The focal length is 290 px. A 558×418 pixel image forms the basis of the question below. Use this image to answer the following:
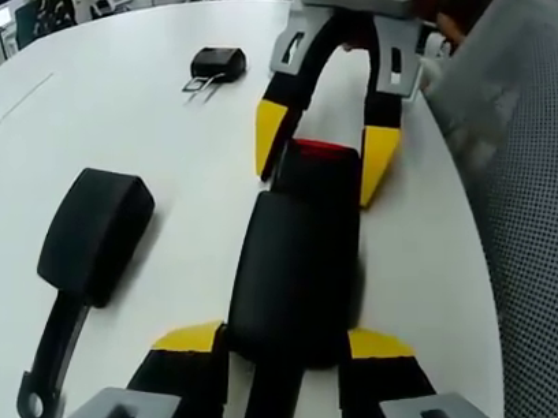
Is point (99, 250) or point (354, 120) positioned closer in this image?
point (99, 250)

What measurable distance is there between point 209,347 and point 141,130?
0.192m

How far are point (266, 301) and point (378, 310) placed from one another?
6.3 centimetres

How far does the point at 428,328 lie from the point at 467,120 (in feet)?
0.669

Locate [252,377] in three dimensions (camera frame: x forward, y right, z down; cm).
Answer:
(11.0, -1.1, 7.4)

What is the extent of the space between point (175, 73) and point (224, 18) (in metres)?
0.245

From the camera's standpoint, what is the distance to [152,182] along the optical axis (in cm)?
18.0

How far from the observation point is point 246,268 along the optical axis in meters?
0.111

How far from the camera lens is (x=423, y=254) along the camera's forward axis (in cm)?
15.0

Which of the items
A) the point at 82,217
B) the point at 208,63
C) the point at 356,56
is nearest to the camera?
the point at 82,217

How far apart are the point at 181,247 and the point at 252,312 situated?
0.068 meters

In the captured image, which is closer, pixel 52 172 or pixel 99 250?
pixel 99 250

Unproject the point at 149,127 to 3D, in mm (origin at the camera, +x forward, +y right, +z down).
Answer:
(216, -107, -66)

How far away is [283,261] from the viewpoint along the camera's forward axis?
11.1 cm

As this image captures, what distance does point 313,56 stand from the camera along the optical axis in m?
0.170

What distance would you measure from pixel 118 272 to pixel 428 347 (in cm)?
16.3

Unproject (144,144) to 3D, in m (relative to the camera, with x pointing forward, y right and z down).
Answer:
(0.203, -0.104, -0.049)

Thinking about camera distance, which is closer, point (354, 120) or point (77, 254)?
point (77, 254)

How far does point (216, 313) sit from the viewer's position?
5.11 inches

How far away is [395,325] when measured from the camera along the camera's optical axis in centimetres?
12.6

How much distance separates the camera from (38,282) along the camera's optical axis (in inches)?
5.03

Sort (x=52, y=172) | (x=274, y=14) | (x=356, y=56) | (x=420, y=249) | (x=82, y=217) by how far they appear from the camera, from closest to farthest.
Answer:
(x=82, y=217), (x=420, y=249), (x=52, y=172), (x=356, y=56), (x=274, y=14)

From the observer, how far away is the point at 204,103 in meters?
0.238
